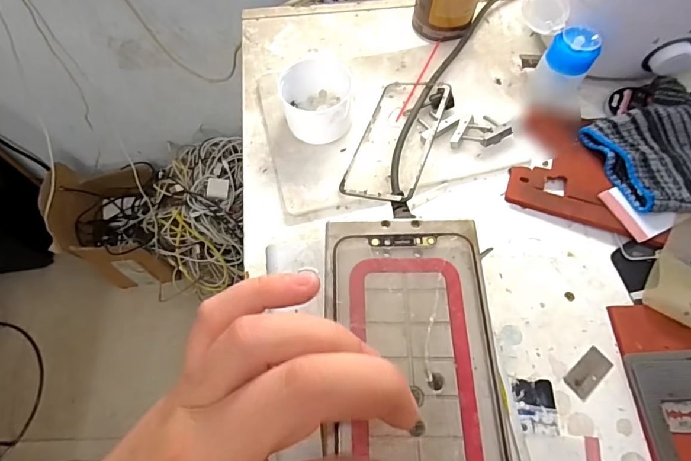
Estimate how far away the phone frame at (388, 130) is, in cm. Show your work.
Edges: (423, 83), (371, 199)
Real size ≈ 11.9 cm
Size in pixels = √((423 - 371)² + (199 - 83)²) = 127 px
Focal length ≈ 430 px
Distance from the camera = focal length · real size / size in pixels = 430 · 11.9 / 127 = 40.3 cm
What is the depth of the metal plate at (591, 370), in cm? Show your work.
Edges: (605, 355), (572, 391)
Real size ≈ 3.6 cm
Size in pixels = √((605 - 572)² + (391 - 355)²) = 49 px
Distance from the camera = focal length · real size / size in pixels = 430 · 3.6 / 49 = 31.6 cm
